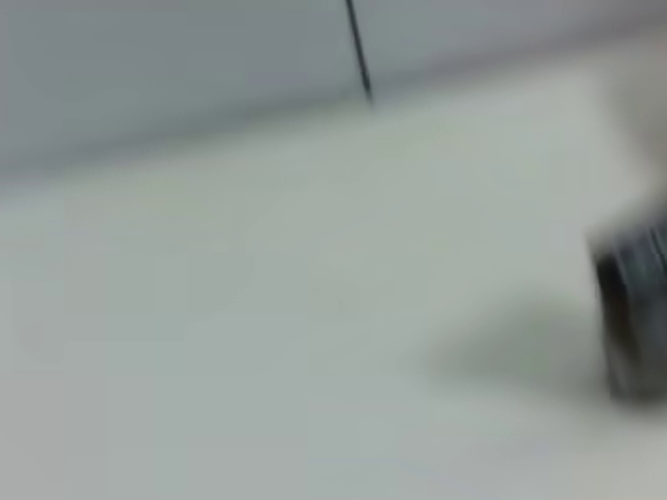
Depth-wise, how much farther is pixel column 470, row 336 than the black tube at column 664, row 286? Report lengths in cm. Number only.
12.0
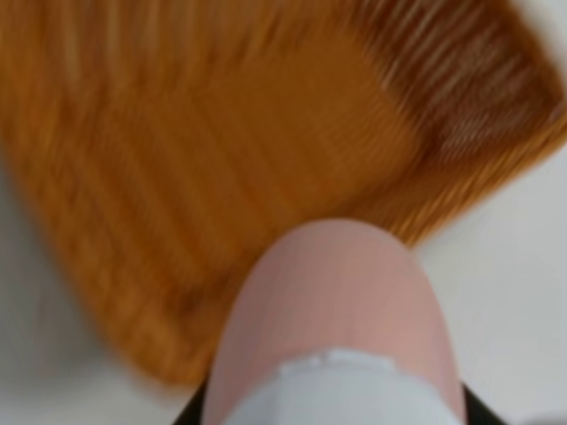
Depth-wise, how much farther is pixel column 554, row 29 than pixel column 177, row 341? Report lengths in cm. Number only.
29.8
